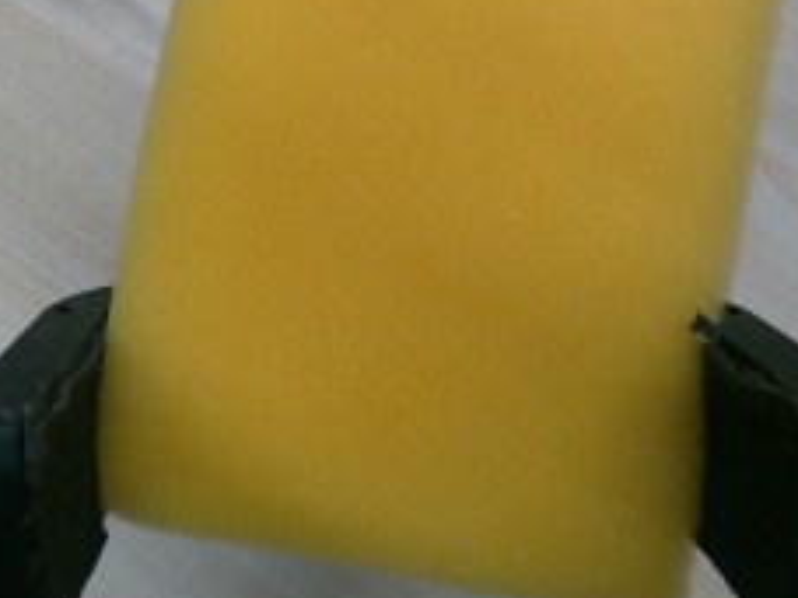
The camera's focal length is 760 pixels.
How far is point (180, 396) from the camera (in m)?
0.087
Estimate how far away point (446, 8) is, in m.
0.087
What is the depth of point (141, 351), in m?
0.087
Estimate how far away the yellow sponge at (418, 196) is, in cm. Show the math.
Actual size: about 7.0 cm
Opposite edges: (144, 154), (732, 246)
Size in the image = sqrt((732 - 144)^2 + (246 - 154)^2) = 595 px
Depth = focal length * actual size / size in the image = 760 * 7.0 / 595 = 8.9 cm
